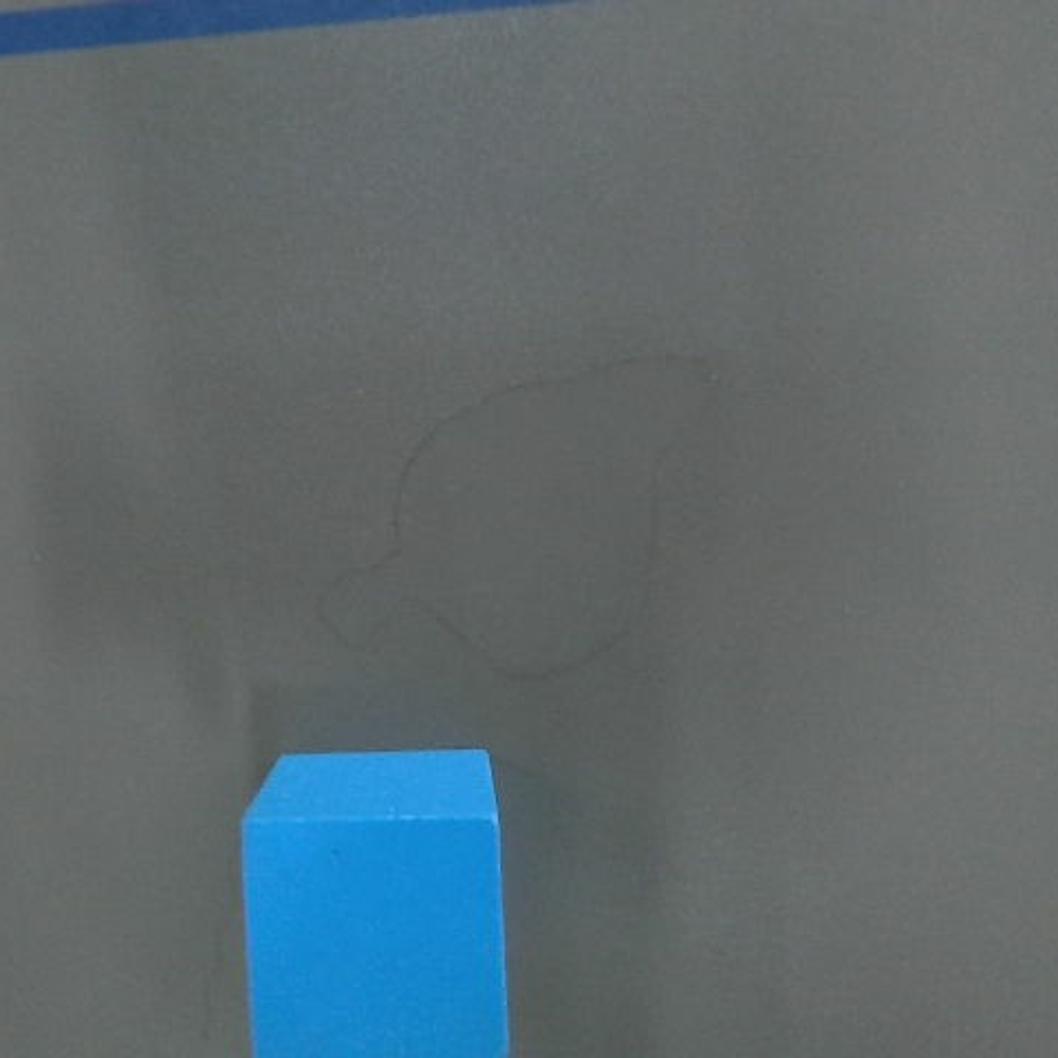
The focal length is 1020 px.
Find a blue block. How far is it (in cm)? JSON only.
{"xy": [373, 904], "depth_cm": 18.3}
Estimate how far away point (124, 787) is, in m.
0.240
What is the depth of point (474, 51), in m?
0.231
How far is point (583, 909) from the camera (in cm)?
23.9
